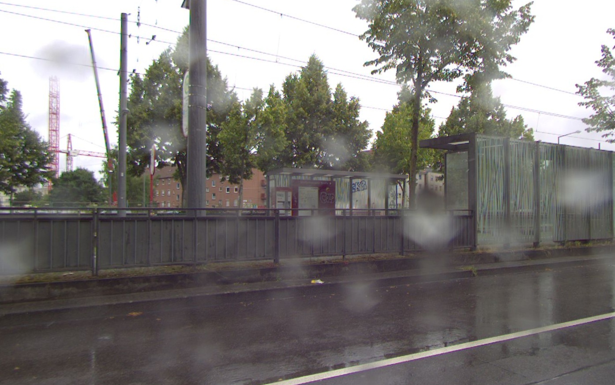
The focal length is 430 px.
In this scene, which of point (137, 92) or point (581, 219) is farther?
point (137, 92)

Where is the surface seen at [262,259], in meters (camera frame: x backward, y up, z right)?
(-7.51, -1.11, -0.77)

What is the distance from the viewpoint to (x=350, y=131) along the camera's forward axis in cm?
3549

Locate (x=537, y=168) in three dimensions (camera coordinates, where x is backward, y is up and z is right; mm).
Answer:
(-11344, 603, 6102)

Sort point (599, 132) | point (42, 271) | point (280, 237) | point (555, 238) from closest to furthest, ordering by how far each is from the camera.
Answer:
point (42, 271) → point (280, 237) → point (555, 238) → point (599, 132)

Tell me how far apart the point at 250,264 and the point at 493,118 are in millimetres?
43661

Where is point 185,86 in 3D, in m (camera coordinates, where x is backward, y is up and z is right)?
(-7.58, 1.75, -2.10)

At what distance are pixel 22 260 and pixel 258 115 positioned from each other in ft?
45.1

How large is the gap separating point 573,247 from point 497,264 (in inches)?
153

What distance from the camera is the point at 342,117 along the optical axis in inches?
1344

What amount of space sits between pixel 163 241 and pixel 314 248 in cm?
268

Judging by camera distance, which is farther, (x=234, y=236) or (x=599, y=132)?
(x=599, y=132)

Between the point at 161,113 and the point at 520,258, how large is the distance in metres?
24.1

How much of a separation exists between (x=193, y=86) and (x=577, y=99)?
14683 mm

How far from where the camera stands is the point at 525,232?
1104 cm

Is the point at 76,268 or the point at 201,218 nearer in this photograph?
the point at 76,268

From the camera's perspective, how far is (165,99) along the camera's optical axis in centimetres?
2730

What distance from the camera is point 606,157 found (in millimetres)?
12938

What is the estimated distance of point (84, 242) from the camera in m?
6.27

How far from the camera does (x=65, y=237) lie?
20.2 ft

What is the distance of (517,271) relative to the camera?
29.8ft

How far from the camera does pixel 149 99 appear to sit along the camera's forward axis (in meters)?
30.8

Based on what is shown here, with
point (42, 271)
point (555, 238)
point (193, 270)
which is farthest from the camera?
point (555, 238)
